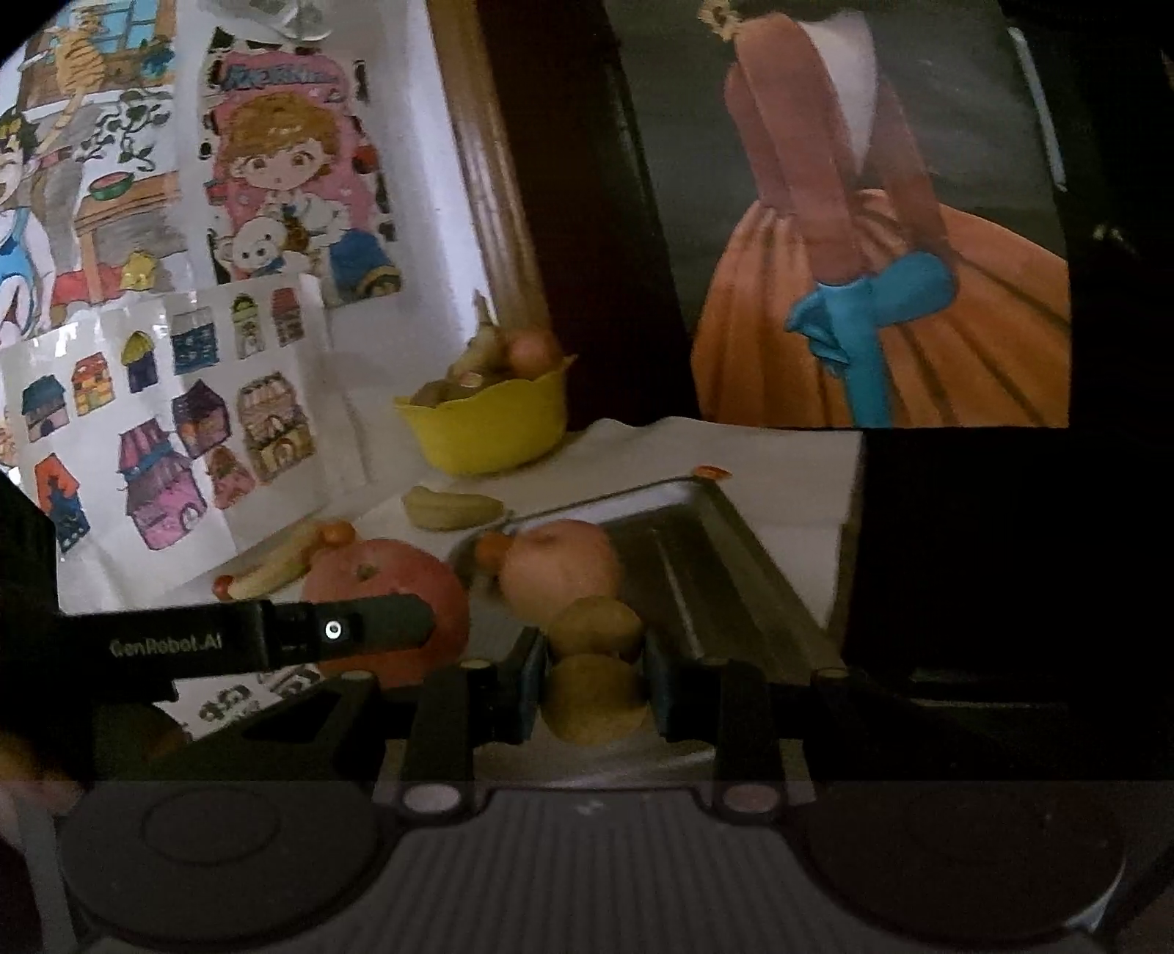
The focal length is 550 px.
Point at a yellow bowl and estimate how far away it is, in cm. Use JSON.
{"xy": [499, 428], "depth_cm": 53.4}
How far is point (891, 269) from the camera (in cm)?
59.6
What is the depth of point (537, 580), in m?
0.27
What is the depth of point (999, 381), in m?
0.58
